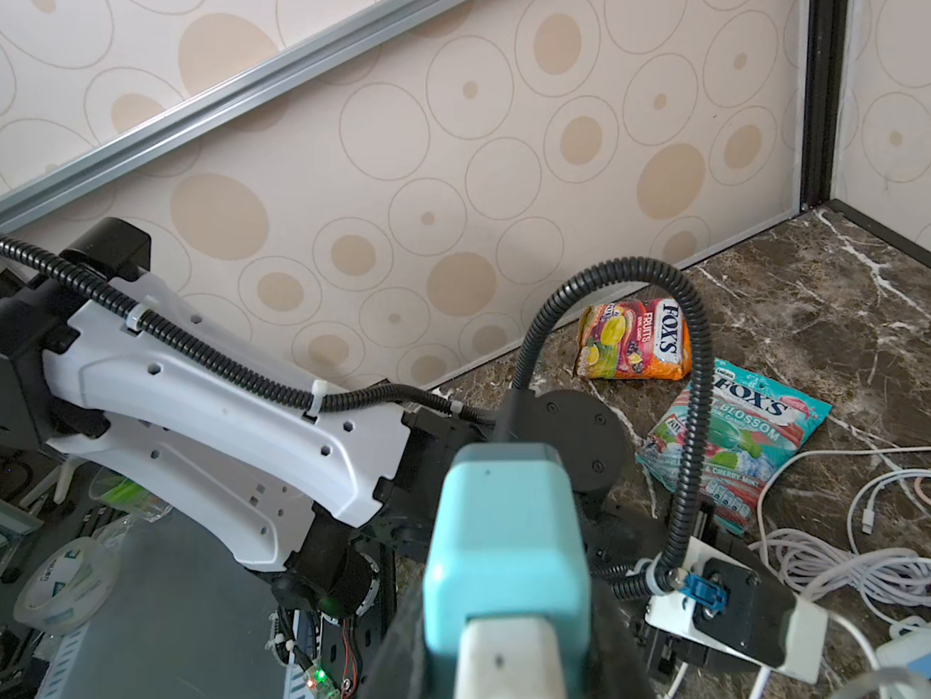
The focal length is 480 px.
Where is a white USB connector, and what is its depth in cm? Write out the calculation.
Location: (511, 684)
Endpoints: (455, 692), (566, 692)
Span in pixels = 566 - 455 = 111 px
Real span ≈ 1.4 cm
Distance from the camera = focal length · real span / span in pixels = 480 · 1.4 / 111 = 6.1 cm
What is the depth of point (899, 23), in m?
0.53
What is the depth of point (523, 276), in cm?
72.4
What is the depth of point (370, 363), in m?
0.75
